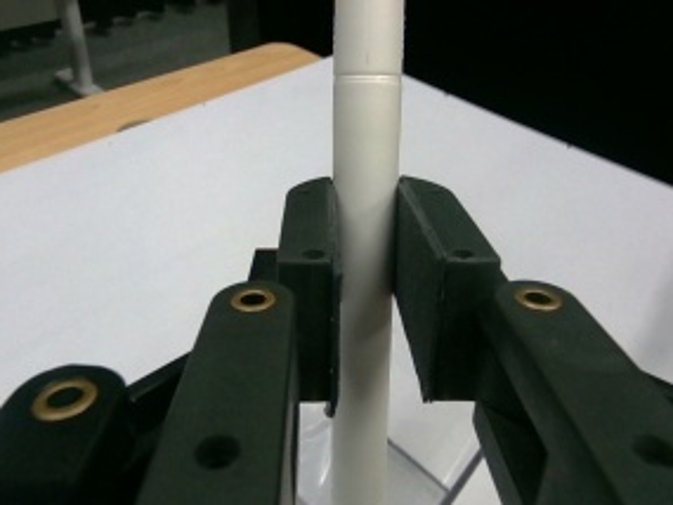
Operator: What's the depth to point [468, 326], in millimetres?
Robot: ~82 mm
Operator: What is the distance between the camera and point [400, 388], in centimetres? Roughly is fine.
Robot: ~25 cm
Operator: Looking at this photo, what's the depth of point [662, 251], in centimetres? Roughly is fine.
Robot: ~36 cm
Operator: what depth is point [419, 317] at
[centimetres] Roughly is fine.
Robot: ~9 cm
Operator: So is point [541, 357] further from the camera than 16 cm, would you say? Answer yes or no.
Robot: No
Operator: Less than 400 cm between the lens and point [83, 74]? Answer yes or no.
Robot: Yes
